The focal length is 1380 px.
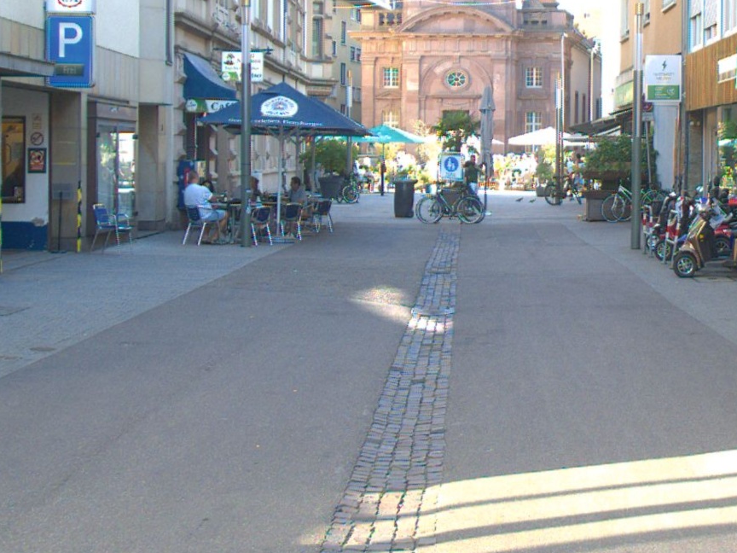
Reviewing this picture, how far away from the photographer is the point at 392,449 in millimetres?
8145

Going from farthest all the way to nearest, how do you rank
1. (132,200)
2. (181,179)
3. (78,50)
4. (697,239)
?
1. (181,179)
2. (132,200)
3. (78,50)
4. (697,239)

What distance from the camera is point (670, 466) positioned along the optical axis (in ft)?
24.1

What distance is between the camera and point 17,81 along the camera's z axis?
20177 mm

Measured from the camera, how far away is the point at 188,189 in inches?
1031

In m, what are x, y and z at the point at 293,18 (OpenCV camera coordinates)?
(-2.78, -9.18, 51.83)

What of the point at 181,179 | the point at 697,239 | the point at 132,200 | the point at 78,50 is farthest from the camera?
the point at 181,179

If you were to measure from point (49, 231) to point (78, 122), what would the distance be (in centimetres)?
179

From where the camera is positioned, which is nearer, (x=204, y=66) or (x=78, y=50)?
(x=78, y=50)

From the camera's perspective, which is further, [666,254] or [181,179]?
[181,179]

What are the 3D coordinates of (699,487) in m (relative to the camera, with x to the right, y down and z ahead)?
(1.65, 1.01, 6.83)

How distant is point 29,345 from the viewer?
1227 cm

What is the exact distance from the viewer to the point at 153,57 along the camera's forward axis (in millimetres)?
27863

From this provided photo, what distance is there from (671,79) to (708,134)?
144 centimetres

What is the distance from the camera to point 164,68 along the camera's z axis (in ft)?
91.9

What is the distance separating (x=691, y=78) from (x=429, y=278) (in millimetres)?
12201

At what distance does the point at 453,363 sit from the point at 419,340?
1.81 metres

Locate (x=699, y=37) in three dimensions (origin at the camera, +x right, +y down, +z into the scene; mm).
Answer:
(7166, -4934, 29153)

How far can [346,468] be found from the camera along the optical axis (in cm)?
751

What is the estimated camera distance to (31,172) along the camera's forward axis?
23.8 metres

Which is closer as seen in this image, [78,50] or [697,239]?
[697,239]

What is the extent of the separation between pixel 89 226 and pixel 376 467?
17.4 m

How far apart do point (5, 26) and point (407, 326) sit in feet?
27.2
